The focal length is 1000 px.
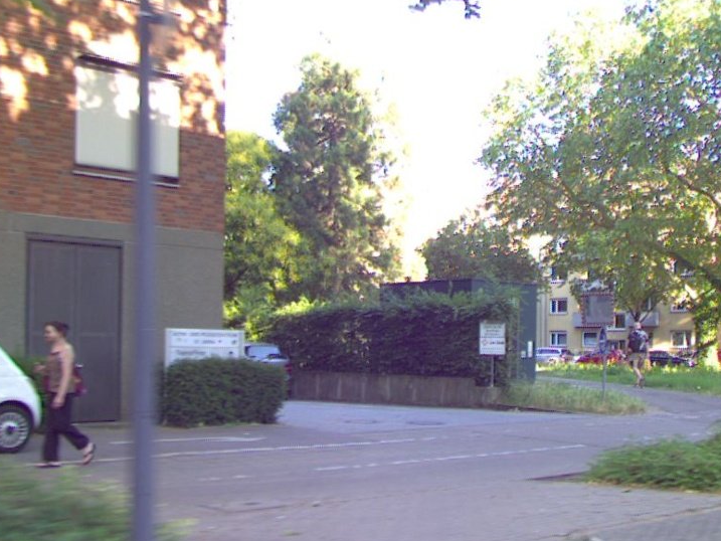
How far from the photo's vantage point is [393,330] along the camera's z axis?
2589 centimetres

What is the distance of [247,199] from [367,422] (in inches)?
1101

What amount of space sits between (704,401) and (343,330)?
971 centimetres

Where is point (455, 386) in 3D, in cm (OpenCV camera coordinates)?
(229, 273, 2410)

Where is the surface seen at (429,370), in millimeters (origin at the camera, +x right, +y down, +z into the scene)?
(1750, 2473, 25314)

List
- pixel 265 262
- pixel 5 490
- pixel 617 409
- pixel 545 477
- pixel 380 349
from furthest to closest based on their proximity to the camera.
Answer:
pixel 265 262, pixel 380 349, pixel 617 409, pixel 545 477, pixel 5 490

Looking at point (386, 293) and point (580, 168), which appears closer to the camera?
point (386, 293)

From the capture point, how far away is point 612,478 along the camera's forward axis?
9887mm

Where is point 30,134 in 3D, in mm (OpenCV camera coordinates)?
(-5367, -2118, 16456)

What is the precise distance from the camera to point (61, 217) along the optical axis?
16.7 m

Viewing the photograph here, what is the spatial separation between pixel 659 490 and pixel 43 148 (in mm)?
11752

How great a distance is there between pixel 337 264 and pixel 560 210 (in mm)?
18994

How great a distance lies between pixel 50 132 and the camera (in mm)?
16673

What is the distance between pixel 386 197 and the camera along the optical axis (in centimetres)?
4773

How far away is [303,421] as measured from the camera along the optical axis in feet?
55.3

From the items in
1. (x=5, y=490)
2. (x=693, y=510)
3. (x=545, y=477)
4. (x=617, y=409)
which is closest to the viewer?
(x=5, y=490)

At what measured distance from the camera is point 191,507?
863 cm

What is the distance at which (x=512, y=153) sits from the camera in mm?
54969

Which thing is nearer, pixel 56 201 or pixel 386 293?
pixel 56 201

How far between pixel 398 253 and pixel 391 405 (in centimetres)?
2308

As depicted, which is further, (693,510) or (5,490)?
(693,510)

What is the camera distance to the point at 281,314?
2979 cm

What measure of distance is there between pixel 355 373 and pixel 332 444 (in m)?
13.3
